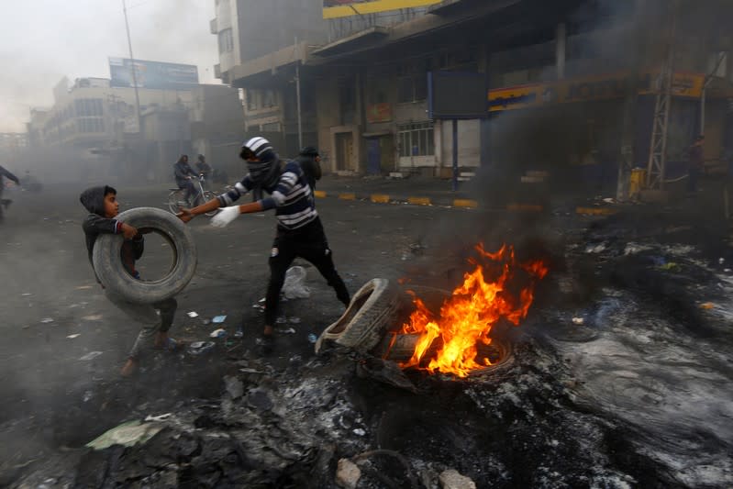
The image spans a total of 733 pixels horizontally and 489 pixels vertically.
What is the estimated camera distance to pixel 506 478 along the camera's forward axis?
2406mm

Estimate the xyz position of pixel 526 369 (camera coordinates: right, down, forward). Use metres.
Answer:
(1.23, 0.96, 3.54)

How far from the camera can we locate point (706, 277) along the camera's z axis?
228 inches

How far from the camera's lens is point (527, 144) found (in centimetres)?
1168

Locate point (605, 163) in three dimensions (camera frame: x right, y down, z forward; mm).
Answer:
(7221, -2435, 13867)

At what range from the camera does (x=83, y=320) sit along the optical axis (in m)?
4.90

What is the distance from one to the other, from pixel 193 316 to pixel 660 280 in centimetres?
561

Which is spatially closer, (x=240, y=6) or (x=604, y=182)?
(x=604, y=182)

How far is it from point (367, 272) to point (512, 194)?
5759 mm

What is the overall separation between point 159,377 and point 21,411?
34.5 inches

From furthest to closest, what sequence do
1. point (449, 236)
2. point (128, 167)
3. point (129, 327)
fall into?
point (128, 167), point (449, 236), point (129, 327)

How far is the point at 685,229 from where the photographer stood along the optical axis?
7.89 metres

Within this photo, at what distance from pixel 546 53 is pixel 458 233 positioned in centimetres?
1234

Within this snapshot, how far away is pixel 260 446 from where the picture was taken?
8.62 feet

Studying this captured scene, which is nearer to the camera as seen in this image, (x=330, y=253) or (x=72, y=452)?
(x=72, y=452)

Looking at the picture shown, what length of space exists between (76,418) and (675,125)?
18416mm

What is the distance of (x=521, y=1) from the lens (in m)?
15.3

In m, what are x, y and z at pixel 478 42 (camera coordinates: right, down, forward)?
(4.65, -8.38, 19.09)

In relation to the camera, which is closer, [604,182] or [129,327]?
[129,327]

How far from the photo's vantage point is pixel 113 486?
2281 millimetres

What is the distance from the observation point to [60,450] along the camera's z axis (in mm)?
2738

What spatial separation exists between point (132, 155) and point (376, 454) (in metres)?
46.9

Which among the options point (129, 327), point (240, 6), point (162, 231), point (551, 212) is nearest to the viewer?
point (162, 231)
